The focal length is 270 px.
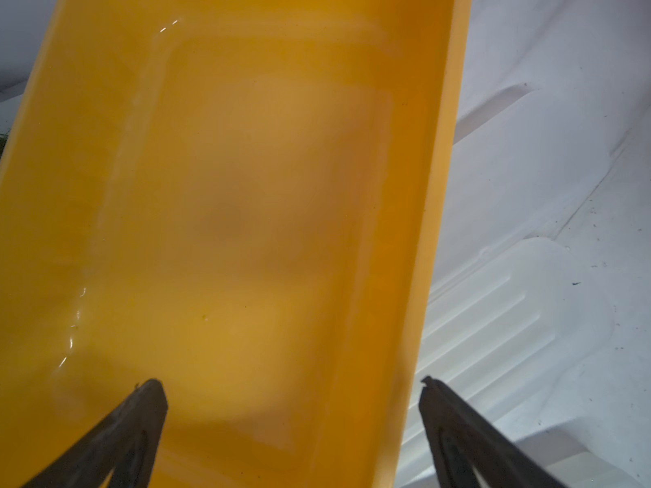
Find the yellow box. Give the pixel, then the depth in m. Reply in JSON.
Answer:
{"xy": [9, 212], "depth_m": 0.144}

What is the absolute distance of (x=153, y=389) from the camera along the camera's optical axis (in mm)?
84

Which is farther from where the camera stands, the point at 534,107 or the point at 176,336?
the point at 534,107

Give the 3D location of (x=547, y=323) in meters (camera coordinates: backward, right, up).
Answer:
(-0.200, 0.146, -0.049)

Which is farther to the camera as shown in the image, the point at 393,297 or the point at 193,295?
the point at 193,295

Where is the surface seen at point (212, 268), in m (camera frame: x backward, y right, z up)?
(-0.191, -0.083, -0.016)

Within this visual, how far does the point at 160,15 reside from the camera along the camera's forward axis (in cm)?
20.4

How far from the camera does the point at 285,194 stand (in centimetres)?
19.2

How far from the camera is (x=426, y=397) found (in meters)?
0.098

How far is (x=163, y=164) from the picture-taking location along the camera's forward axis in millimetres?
199

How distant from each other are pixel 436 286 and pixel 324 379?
97 mm

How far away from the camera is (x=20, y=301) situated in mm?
156

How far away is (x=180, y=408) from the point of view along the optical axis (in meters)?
0.182

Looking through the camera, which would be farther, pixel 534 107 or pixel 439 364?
pixel 534 107

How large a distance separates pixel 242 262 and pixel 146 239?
0.078 metres

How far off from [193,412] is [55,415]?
0.322 feet

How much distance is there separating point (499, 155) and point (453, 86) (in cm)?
11.2

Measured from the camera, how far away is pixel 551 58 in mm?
226
